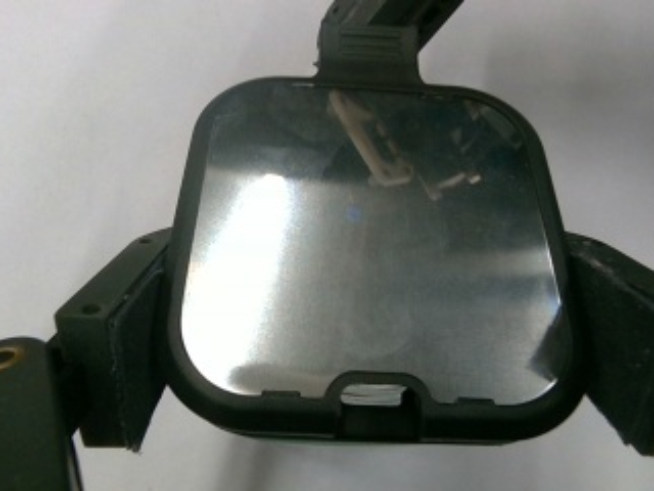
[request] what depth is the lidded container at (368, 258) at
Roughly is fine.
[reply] 0.08 m
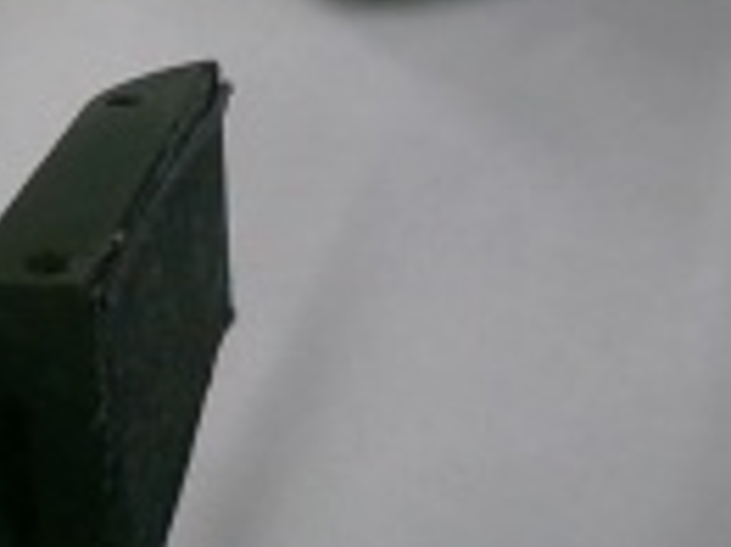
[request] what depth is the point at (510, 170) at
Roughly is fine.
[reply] 0.19 m
